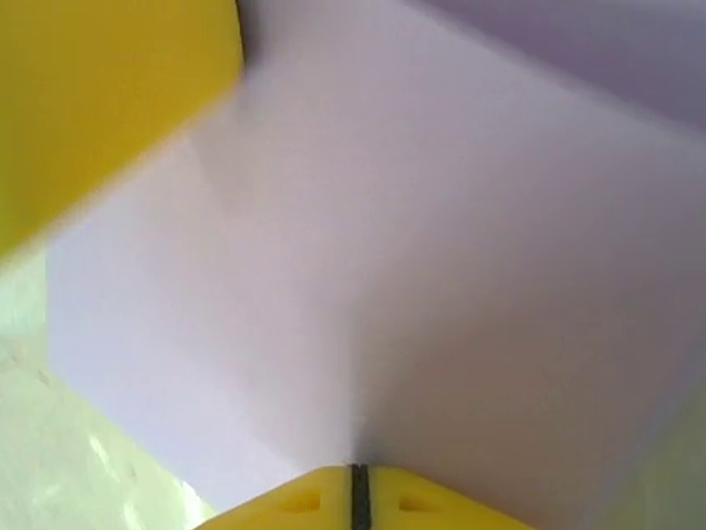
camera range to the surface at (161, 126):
7 cm
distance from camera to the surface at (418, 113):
7 cm
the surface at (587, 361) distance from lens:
7 cm
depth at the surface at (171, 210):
10 cm
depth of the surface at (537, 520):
8 cm
